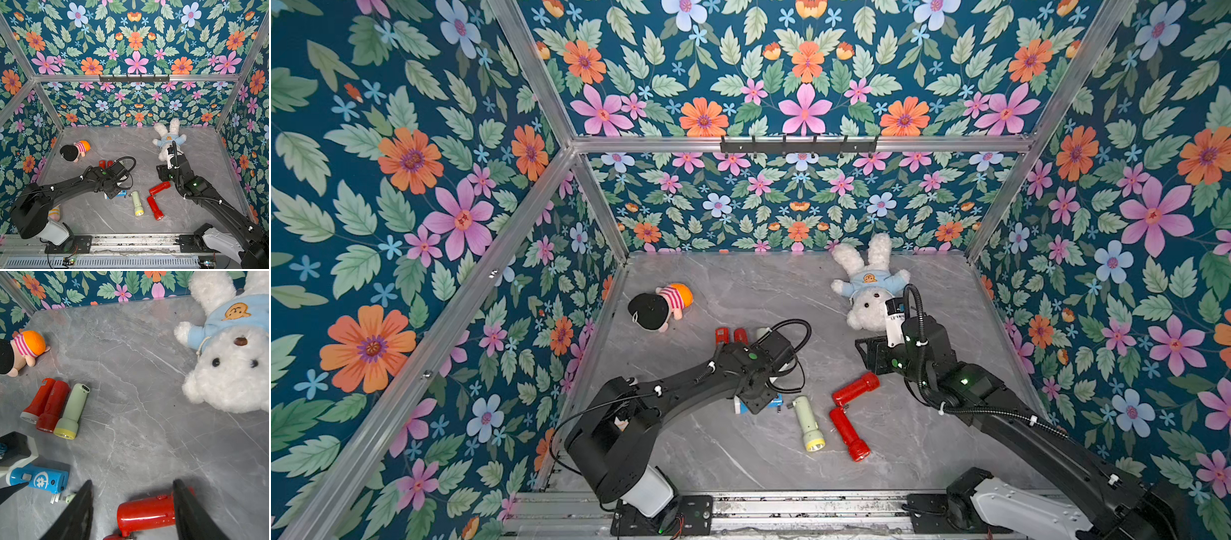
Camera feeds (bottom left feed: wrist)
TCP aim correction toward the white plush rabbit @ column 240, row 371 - 5.8 in to the right, 1.2 in up
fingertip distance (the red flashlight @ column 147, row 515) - 6.3 in
